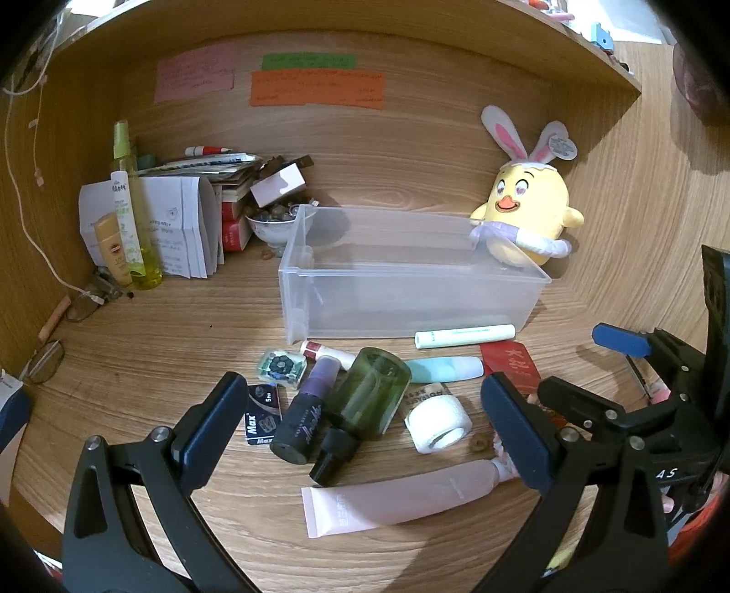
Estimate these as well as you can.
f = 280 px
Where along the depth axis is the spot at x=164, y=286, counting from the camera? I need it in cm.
Around 29.7 cm
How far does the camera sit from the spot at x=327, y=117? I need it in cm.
Around 36.6 cm
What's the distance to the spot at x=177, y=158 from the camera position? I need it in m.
Around 0.350 m
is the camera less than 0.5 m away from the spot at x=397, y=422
Yep
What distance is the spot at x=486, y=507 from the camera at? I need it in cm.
Around 13.1 cm
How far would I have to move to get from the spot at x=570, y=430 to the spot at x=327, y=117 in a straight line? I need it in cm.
Around 45.4 cm
